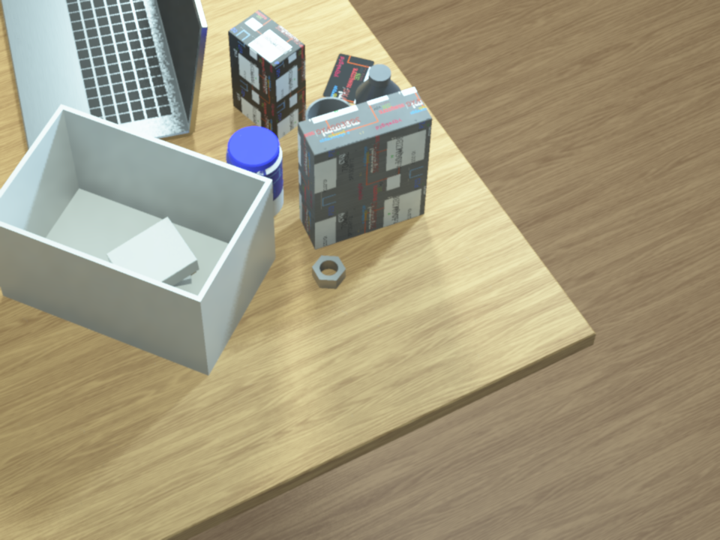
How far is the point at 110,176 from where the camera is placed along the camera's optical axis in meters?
2.17

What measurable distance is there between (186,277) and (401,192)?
1.011 feet

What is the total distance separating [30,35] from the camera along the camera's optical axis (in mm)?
2379

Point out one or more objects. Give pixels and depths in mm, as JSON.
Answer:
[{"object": "box", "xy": [157, 254], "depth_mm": 2049}]

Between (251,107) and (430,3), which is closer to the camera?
(251,107)

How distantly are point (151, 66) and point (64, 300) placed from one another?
43.9 centimetres

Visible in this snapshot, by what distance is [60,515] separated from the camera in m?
1.96

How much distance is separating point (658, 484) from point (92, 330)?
1.33 metres

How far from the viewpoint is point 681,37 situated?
366.8 centimetres

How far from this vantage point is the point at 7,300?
2.13m

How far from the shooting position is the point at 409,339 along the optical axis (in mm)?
2107

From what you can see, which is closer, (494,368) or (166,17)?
(494,368)

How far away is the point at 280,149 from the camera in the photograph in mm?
2146

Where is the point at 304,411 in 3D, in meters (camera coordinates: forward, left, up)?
(2.043, 0.069, -0.177)

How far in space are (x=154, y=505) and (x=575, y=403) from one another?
133.4cm

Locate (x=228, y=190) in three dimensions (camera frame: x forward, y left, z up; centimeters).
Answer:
(208.4, 16.8, 10.2)

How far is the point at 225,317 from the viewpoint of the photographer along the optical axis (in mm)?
2051
